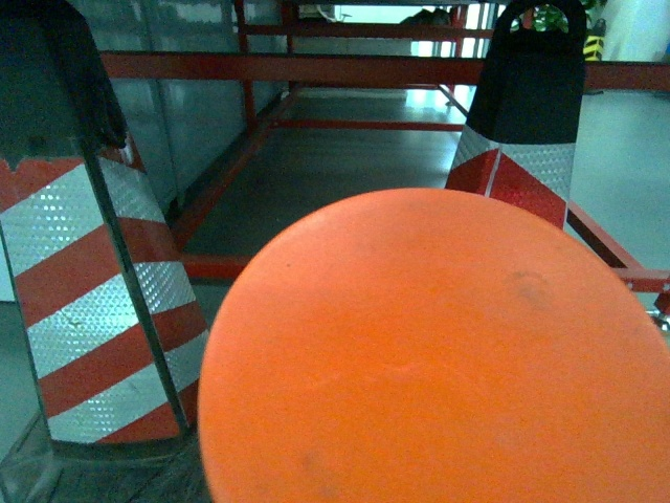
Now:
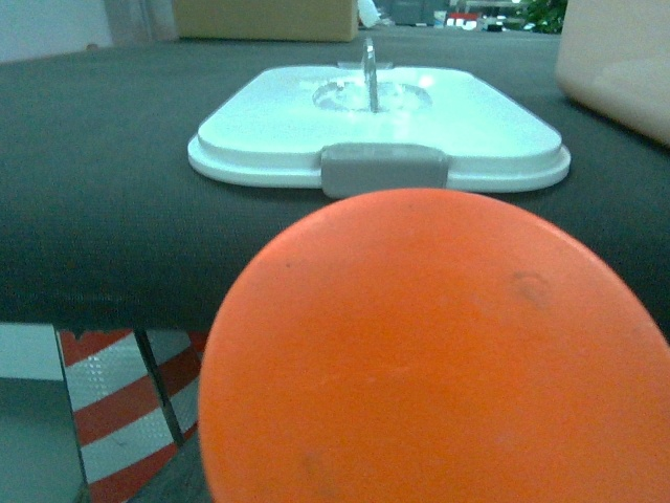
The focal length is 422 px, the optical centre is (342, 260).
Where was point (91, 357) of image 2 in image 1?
[33, 197]
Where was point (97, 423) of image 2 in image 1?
[45, 292]
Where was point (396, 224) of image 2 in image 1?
moved
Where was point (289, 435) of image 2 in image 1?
moved
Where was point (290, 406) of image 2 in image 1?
moved
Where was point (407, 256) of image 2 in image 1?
moved
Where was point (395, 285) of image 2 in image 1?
moved
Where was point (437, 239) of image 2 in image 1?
moved
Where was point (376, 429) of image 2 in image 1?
moved
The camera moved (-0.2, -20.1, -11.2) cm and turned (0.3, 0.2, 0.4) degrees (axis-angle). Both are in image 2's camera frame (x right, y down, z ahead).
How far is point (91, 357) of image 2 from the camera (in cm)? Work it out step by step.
In image 1: (33, 197)
Lens distortion: small
Without the rotation = (33, 197) rotated by (-0.3, -0.2, -0.4) degrees = (31, 201)
Disparity in y = 201 - 357 = -156 px
Pixels from centre = 201 - 260 = -59 px
Depth = (focal length × move down - pixels from centre × move ahead) / disparity = (422 × (-20.1) - (-59) × (-11.2)) / (-156) = (-8482.2 - 660.8) / (-156) = -9143 / (-156) = 58.6 cm
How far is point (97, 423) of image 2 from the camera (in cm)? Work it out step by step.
In image 1: (45, 292)
Lens distortion: small
Without the rotation = (45, 292) rotated by (-0.3, -0.2, -0.4) degrees = (43, 296)
Disparity in y = 296 - 423 = -127 px
Pixels from centre = 296 - 260 = 36 px
Depth = (focal length × move down - pixels from centre × move ahead) / disparity = (422 × (-20.1) - 36 × (-11.2)) / (-127) = (-8482.2 - (-403.2)) / (-127) = -8079 / (-127) = 63.6 cm
